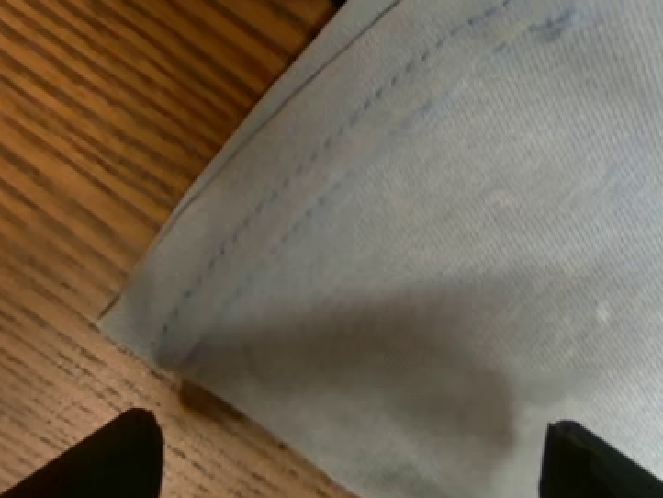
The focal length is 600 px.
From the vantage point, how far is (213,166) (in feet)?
0.327

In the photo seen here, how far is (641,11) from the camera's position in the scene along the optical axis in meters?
0.091

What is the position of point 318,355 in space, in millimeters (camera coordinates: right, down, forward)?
(-2, 19, 107)

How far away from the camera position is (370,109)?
0.095 meters

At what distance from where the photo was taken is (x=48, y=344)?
108mm

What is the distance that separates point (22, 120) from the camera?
0.099m

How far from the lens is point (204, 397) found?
0.110 m

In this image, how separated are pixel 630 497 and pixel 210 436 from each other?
0.072 meters

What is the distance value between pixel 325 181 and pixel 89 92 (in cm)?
4.1

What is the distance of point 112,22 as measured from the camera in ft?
0.312

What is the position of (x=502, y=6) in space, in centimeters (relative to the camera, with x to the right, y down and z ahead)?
(2.6, -3.7, 8.9)

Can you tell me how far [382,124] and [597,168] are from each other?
0.037 m

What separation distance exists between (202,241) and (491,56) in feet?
0.184

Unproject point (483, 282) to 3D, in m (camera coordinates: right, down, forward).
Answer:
(0.027, 0.006, 0.104)

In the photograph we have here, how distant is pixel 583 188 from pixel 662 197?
1.4 cm

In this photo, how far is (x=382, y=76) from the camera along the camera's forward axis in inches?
3.66

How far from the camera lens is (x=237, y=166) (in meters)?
0.099

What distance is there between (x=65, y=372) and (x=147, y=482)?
28 mm
